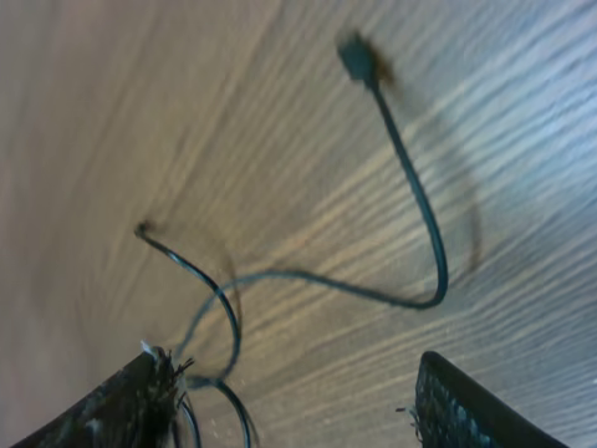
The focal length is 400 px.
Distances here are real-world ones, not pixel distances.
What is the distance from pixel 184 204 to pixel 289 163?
11.6 cm

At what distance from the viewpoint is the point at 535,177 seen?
0.565 ft

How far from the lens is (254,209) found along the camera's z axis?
0.924 feet

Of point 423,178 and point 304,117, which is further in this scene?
point 304,117

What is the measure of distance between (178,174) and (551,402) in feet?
0.945

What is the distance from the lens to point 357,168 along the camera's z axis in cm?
22.7

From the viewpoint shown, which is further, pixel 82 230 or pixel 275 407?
pixel 82 230

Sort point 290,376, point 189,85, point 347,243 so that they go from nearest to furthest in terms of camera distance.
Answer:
1. point 347,243
2. point 290,376
3. point 189,85

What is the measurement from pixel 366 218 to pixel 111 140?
0.287m

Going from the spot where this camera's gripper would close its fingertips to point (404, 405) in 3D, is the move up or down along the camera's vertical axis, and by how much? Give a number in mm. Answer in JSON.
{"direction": "down", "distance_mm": 68}

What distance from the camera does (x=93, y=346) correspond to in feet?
1.575

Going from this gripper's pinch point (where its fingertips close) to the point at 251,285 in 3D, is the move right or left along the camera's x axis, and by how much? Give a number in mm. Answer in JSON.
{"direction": "left", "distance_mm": 34}

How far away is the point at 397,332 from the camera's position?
0.737 ft

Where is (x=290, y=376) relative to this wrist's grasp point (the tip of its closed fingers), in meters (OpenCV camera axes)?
(-0.006, 0.072, 0.187)

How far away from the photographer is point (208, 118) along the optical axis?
299 mm

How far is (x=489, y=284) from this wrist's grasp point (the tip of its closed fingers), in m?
0.132

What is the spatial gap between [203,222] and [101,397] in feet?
0.840

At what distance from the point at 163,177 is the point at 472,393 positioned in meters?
0.318

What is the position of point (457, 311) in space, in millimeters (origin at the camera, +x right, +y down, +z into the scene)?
(80, 44, 202)

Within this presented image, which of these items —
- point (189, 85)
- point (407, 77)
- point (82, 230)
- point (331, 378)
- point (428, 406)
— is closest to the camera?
point (428, 406)

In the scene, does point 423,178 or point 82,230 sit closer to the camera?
point 423,178

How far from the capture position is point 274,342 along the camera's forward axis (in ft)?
0.940

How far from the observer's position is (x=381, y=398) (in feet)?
0.778

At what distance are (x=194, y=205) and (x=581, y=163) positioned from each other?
0.837ft

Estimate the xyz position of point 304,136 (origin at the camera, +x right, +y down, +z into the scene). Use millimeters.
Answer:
(4, -54, 247)

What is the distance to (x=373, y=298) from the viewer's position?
0.231 metres

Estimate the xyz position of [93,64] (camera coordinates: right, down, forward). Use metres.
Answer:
(-0.201, -0.157, 0.395)
